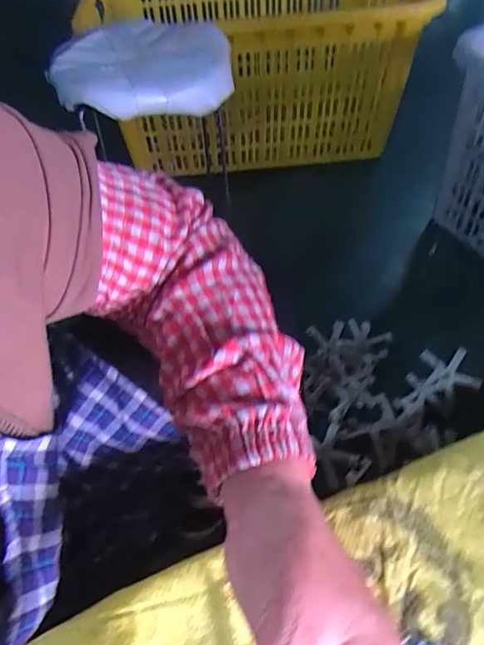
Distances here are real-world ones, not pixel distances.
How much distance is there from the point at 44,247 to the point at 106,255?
1.72 inches

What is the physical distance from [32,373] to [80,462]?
0.20 meters

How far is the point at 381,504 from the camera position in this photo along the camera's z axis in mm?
357

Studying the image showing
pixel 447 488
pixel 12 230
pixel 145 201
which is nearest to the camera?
pixel 12 230

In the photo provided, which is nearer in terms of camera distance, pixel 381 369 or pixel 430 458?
pixel 430 458

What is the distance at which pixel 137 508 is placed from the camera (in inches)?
19.95

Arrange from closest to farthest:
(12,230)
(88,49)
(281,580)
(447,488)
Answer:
1. (281,580)
2. (12,230)
3. (447,488)
4. (88,49)

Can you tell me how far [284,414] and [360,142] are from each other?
3.643ft

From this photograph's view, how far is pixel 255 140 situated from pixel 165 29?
1.405ft

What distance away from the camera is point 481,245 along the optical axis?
3.386 feet

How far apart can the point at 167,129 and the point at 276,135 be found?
0.28m

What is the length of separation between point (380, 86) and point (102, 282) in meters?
1.06

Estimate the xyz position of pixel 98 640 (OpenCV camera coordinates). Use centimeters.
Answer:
(-9.6, 21.2, 31.0)

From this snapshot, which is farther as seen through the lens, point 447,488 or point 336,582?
point 447,488

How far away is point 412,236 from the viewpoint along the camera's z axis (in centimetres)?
115.5

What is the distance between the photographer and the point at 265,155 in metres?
1.24

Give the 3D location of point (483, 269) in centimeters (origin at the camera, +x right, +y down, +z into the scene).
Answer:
(54.0, -11.9, 104.6)

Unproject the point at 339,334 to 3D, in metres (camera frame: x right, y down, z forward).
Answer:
(0.181, 0.022, 0.868)

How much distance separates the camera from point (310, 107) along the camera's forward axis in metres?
1.14

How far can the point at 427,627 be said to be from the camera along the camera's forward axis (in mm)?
316

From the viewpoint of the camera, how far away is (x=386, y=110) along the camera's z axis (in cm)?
117.0

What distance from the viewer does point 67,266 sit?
0.27 metres

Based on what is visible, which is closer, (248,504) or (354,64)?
(248,504)
